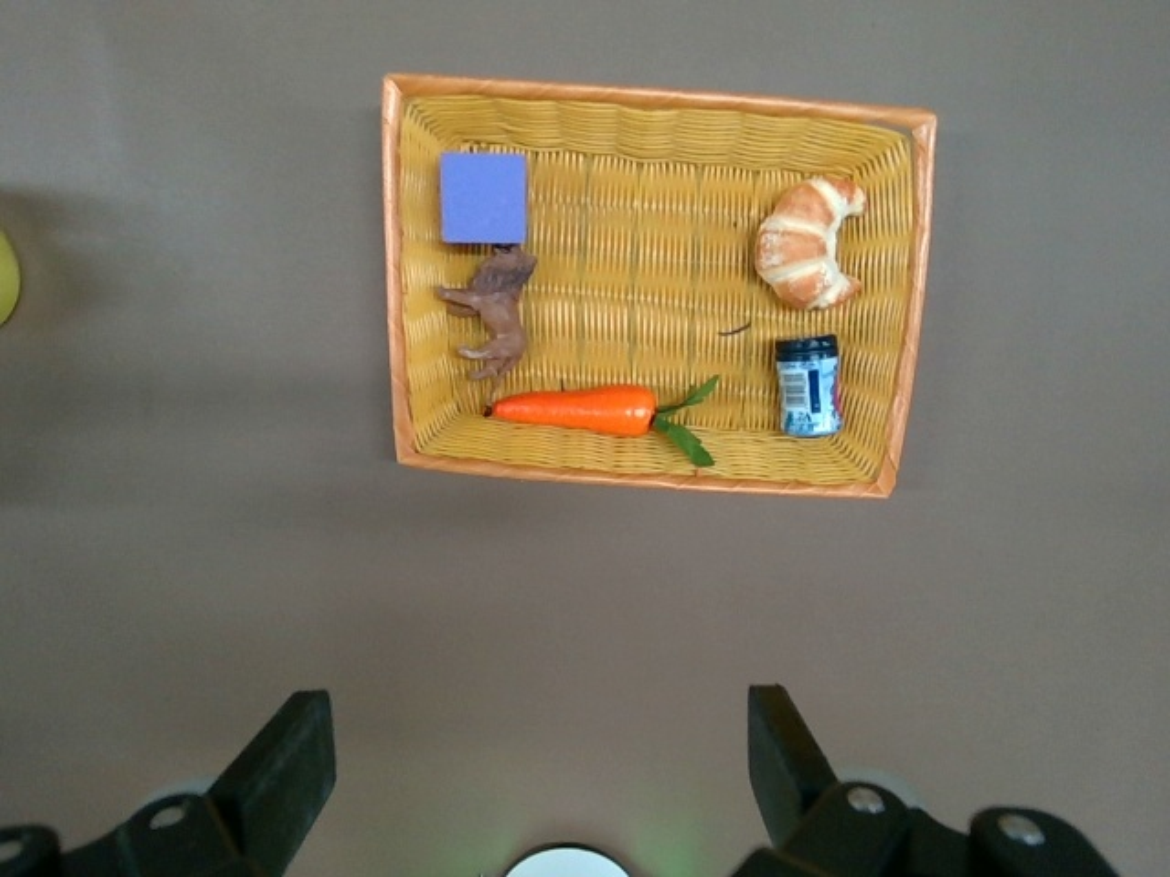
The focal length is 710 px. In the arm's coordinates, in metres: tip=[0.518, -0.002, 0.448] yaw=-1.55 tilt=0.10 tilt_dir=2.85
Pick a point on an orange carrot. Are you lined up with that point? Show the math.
Orange carrot: at (618, 410)
Where the gripper would land: (586, 409)
Error right in the picture ≈ 0.026 m
Error up in the picture ≈ -0.001 m
Picture right, in the arm's axes = (cos(yaw), sin(yaw)) = (cos(-1.55), sin(-1.55)) = (0.021, -1.000)
Picture up, in the arm's axes = (-sin(yaw), cos(yaw)) = (1.000, 0.021)
Move = error right × picture right + error up × picture up = 0.026 × (0.021, -1.000) + (-0.001) × (1.000, 0.021) = (0.000, -0.026) m
New position = tip + move = (0.518, -0.002) + (0.000, -0.026) = (0.518, -0.028) m
Distance to move = √(0.000² + (-0.026)²) = 0.026 m
Lined up (within 0.02 m)? 0.026 ≥ 0.02, so no
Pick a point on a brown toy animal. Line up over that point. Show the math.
Brown toy animal: at (501, 274)
Where the gripper would land: (586, 409)
Error right in the picture ≈ -0.063 m
Error up in the picture ≈ 0.104 m
Picture right, in the arm's axes = (cos(yaw), sin(yaw)) = (cos(-1.55), sin(-1.55)) = (0.021, -1.000)
Picture up, in the arm's axes = (-sin(yaw), cos(yaw)) = (1.000, 0.021)
Move = error right × picture right + error up × picture up = -0.063 × (0.021, -1.000) + 0.104 × (1.000, 0.021) = (0.103, 0.065) m
New position = tip + move = (0.518, -0.002) + (0.103, 0.065) = (0.621, 0.063) m
Distance to move = √(0.103² + 0.065²) = 0.122 m
Lined up before moving (within 0.02 m)? 0.122 ≥ 0.02, so no
